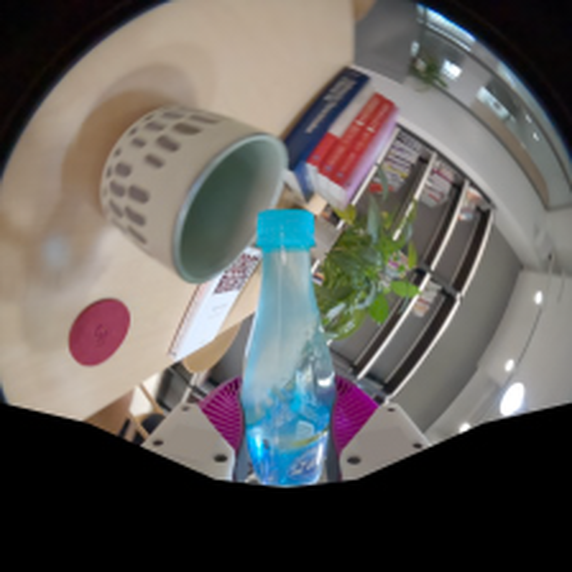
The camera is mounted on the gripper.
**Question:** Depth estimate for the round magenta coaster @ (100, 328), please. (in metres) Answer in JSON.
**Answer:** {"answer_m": 0.154}

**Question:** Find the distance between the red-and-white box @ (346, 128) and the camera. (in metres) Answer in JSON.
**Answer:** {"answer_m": 0.260}

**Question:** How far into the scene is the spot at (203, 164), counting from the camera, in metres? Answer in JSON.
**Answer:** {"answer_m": 0.071}

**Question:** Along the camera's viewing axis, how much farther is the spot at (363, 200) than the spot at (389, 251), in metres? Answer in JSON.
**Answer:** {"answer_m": 1.349}

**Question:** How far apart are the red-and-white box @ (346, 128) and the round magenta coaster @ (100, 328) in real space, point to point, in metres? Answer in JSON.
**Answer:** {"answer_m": 0.395}

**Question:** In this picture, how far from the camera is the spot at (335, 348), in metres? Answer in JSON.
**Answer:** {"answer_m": 2.005}

